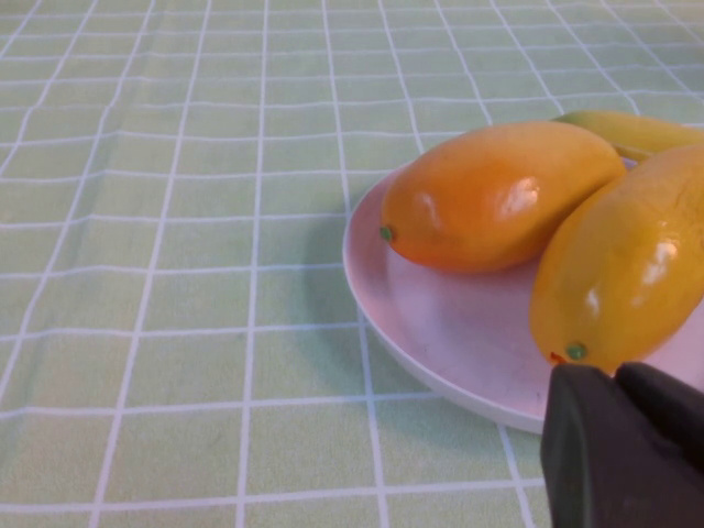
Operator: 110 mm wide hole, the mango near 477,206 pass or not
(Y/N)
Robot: Y.
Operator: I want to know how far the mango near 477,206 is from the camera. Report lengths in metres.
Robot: Approximately 0.275 m.
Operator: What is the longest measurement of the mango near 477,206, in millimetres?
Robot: Maybe 111 mm.
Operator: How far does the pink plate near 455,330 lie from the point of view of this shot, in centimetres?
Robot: The depth is 29.1 cm.
